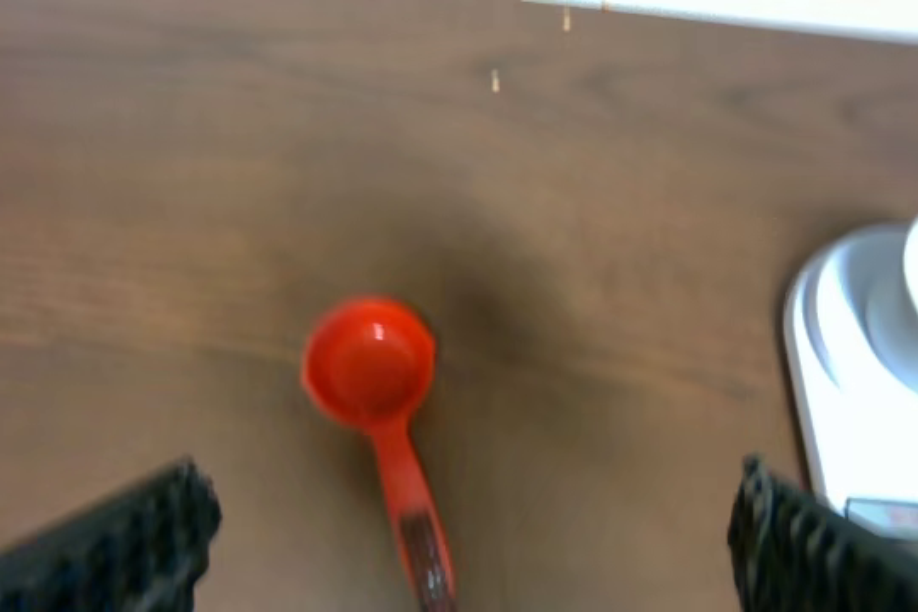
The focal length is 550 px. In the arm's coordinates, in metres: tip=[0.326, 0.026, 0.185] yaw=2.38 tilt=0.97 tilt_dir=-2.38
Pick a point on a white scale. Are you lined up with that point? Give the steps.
White scale: at (908, 427)
Spot straight below the gripper: (444, 571)
Error right in the image: about 0.234 m
Error up in the image: about 0.067 m
Image right, in the arm's axes = (cos(yaw), sin(yaw)) = (cos(2.38), sin(2.38)) = (-0.724, 0.690)
Image up, in the arm's axes = (-sin(yaw), cos(yaw)) = (-0.690, -0.724)
Move = error right * image right + error up * image up = 0.234 * (-0.724, 0.690) + 0.067 * (-0.690, -0.724) = (-0.216, 0.113) m
Target = tip + move = (0.326, 0.026) + (-0.216, 0.113) = (0.110, 0.139) m
Length of the move = sqrt((-0.216)^2 + 0.113^2) = 0.244 m
Lined up (within 0.02 m)? 0.244 >= 0.02, so no
